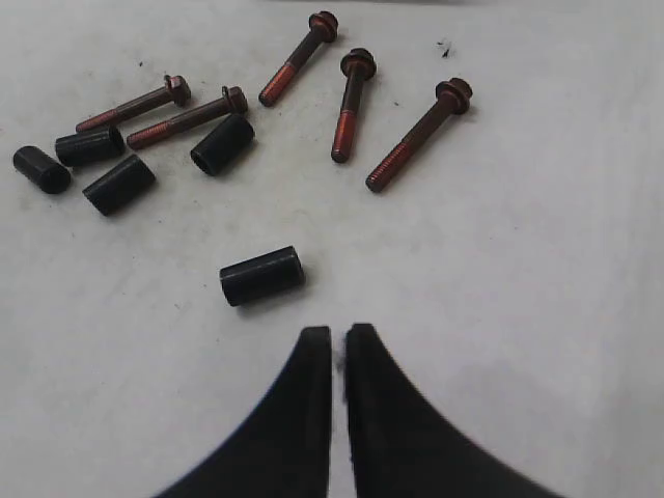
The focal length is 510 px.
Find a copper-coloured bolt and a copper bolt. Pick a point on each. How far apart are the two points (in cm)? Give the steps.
Copper-coloured bolt: pixel (233, 103), depth ≈ 30.0 cm
Copper bolt: pixel (358, 66), depth ≈ 29.6 cm
Gap across the image ≈ 7.6 cm
Depth gap = 30.0 − 29.6 = 0.4 cm
Total distance = √(gap across the image² + depth gap²) = √(7.6² + 0.4²) = 7.6 cm
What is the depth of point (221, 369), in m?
0.216
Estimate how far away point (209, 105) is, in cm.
30.4
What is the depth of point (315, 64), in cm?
32.5
